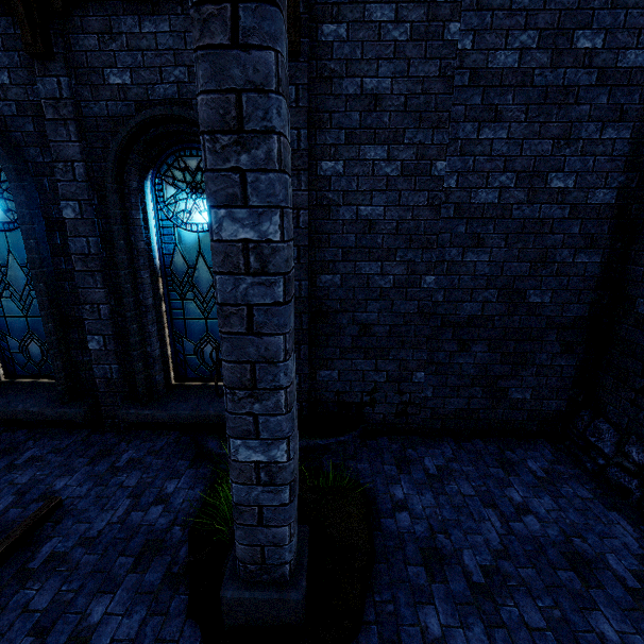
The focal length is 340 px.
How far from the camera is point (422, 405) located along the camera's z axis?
216 inches

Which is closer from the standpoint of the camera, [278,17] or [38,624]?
[278,17]

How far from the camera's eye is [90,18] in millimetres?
4059

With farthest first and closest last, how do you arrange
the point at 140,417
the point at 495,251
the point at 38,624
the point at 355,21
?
the point at 140,417, the point at 495,251, the point at 355,21, the point at 38,624

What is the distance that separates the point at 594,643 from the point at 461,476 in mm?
1969

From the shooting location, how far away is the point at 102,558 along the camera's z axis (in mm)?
3531

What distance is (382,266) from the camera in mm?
4856

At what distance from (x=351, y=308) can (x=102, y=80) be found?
4.36 metres

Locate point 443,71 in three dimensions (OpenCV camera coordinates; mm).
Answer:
(1488, -3060, 4176)

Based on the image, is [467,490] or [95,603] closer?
[95,603]

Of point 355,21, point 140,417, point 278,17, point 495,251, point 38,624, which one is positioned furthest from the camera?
point 140,417

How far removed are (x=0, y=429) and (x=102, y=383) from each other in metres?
2.11

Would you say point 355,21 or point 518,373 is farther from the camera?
point 518,373

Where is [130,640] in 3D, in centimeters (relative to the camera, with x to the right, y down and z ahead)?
(-162, 268, 285)

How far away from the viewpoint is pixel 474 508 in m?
4.24

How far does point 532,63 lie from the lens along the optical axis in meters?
4.14

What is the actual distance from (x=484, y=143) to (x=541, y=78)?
934mm

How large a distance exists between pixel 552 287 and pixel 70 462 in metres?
7.41

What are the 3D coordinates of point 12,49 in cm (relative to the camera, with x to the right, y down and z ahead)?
(-385, -339, 416)

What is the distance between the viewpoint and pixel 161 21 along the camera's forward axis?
4061 millimetres

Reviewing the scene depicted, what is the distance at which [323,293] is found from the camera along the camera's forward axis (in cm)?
498

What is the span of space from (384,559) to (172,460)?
3.21 metres

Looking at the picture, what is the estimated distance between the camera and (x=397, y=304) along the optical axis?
5.01 m
